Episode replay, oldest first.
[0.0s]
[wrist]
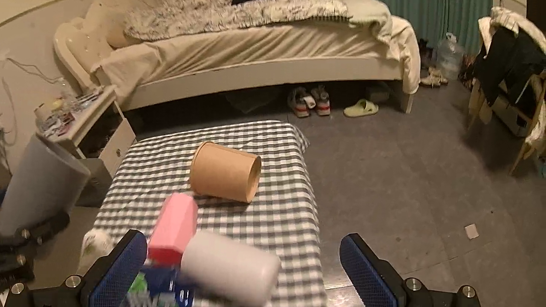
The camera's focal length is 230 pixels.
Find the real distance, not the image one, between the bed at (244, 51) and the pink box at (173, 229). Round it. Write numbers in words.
forty-one inches
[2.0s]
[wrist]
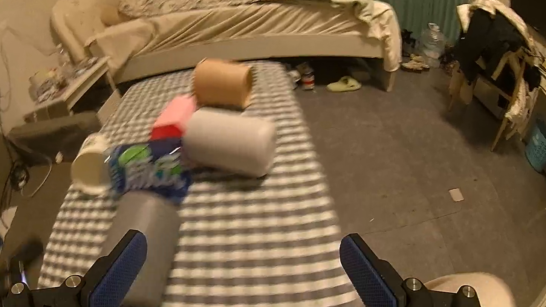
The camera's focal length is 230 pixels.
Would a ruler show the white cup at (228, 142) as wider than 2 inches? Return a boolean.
true
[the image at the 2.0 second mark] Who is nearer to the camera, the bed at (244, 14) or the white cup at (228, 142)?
the white cup
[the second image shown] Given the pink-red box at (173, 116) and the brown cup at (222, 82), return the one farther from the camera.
the brown cup
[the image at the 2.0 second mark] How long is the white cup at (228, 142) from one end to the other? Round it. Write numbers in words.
four inches
